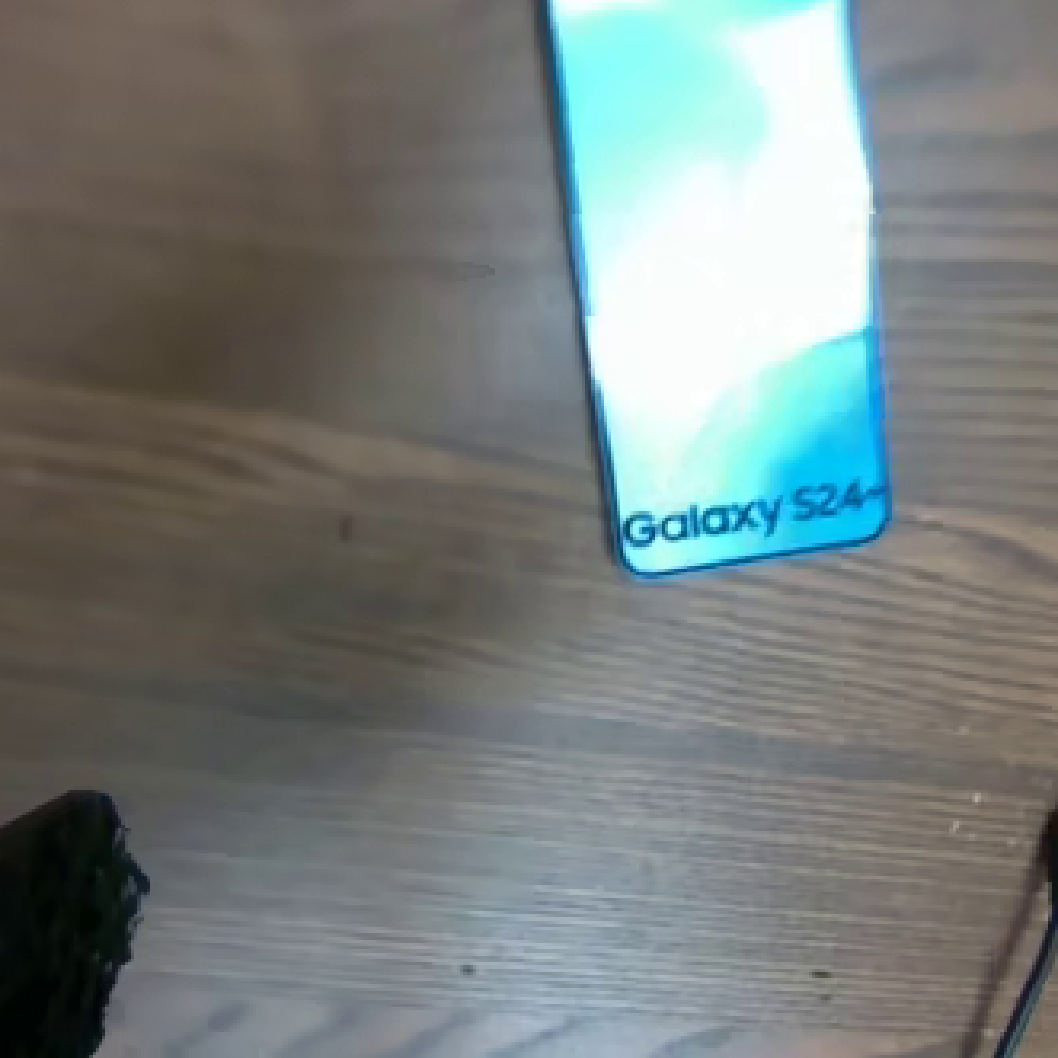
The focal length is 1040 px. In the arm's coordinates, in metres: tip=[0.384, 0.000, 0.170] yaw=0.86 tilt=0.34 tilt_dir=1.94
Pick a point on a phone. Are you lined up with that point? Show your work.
Phone: pixel (717, 244)
Spot straight below the gripper: (521, 506)
Offset right in the picture ≈ 0.048 m
Offset up in the picture ≈ 0.068 m
Picture right, in the arm's axes = (cos(yaw), sin(yaw)) = (cos(0.86), sin(0.86)) = (0.652, 0.758)
Picture up, in the arm's axes = (-sin(yaw), cos(yaw)) = (-0.758, 0.652)
Move = offset right × picture right + offset up × picture up = 0.048 × (0.652, 0.758) + 0.068 × (-0.758, 0.652) = (-0.020, 0.081) m
Target = tip + move = (0.384, 0.000) + (-0.020, 0.081) = (0.364, 0.081) m
Length of the move = √((-0.020)² + 0.081²) = 0.083 m
Lined up (within 0.02 m)? 0.083 ≥ 0.02, so no
